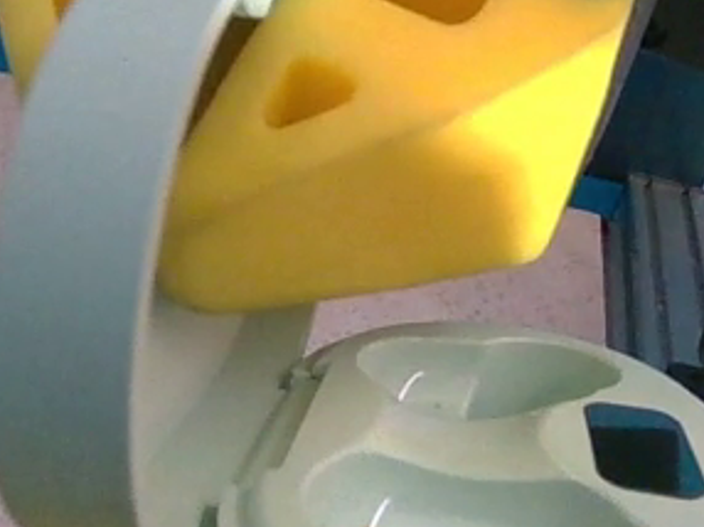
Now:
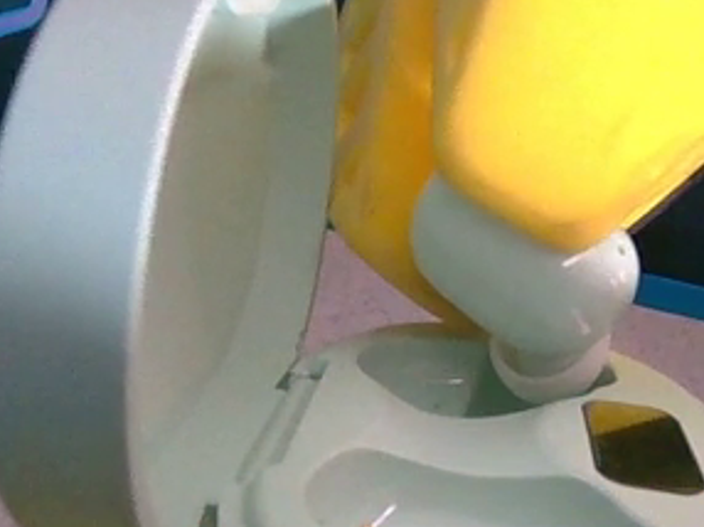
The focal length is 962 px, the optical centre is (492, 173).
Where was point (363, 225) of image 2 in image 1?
moved
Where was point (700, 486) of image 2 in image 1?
on the gripper
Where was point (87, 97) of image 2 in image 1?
moved
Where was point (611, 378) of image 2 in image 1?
on the gripper
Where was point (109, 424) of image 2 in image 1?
on the gripper
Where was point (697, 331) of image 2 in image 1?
hidden
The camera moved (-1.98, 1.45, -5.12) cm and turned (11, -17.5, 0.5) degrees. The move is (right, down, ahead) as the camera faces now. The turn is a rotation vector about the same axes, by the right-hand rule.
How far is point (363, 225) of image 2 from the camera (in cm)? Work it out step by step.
Match in image 1: it moved, so can't triangulate
Estimated depth ≈ 8.9 cm
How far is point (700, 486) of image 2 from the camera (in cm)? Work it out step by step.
Match in image 1: it moves with the camera, so can't triangulate
Estimated depth ≈ 6.8 cm
